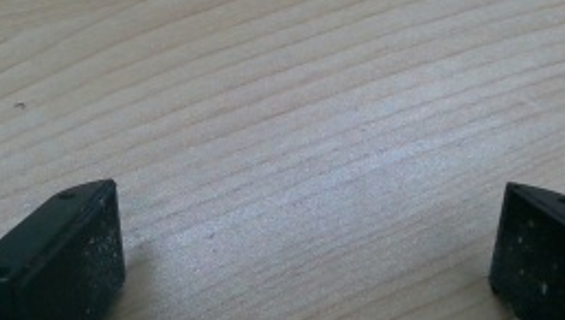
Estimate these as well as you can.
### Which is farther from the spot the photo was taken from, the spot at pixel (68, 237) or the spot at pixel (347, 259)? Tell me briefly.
The spot at pixel (347, 259) is the farther one.

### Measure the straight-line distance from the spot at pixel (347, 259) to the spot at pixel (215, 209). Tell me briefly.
It's about 3.3 cm.

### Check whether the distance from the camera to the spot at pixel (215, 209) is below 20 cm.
yes

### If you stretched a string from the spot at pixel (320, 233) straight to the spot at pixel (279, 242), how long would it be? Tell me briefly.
My estimate is 1.0 cm.

